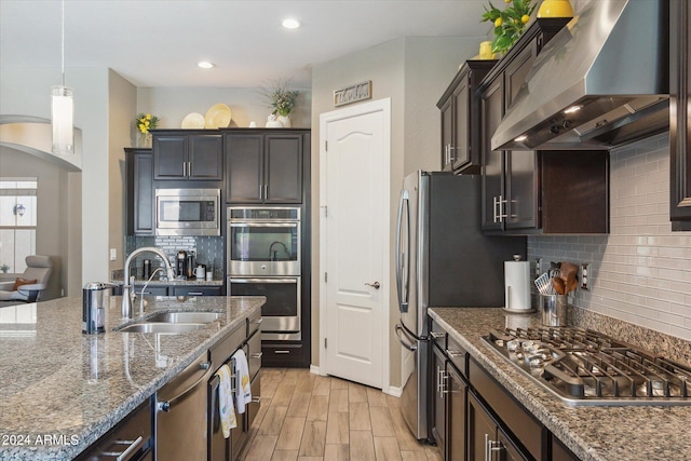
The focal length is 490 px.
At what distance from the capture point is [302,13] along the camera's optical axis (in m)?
3.64

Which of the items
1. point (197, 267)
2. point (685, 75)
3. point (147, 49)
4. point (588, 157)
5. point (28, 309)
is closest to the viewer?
point (685, 75)

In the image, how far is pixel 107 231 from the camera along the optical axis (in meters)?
4.87

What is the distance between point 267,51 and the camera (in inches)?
173

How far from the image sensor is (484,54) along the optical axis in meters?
3.06

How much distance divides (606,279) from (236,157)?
3.72m

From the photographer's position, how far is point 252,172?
4957 millimetres

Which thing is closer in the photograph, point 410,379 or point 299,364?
point 410,379

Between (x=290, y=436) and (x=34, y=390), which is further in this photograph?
(x=290, y=436)

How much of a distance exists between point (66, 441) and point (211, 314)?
177cm

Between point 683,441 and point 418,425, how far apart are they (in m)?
2.15

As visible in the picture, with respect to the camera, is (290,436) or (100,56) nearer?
(290,436)

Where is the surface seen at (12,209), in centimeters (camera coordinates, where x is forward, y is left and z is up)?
(878, 601, 37)

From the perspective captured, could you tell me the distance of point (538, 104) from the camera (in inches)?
63.9

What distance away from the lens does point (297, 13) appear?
11.9 ft

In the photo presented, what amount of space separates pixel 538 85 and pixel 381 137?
249 centimetres

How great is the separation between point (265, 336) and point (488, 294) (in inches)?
102

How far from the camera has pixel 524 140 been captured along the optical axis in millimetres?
2018

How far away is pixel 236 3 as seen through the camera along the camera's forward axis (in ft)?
11.5

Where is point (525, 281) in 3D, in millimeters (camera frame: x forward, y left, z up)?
(2812, -1038, -293)

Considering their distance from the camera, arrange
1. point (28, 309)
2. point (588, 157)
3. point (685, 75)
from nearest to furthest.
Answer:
point (685, 75)
point (588, 157)
point (28, 309)

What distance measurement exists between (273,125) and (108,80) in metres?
1.69

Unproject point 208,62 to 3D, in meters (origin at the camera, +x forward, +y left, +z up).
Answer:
(4.69, 1.32, 1.62)
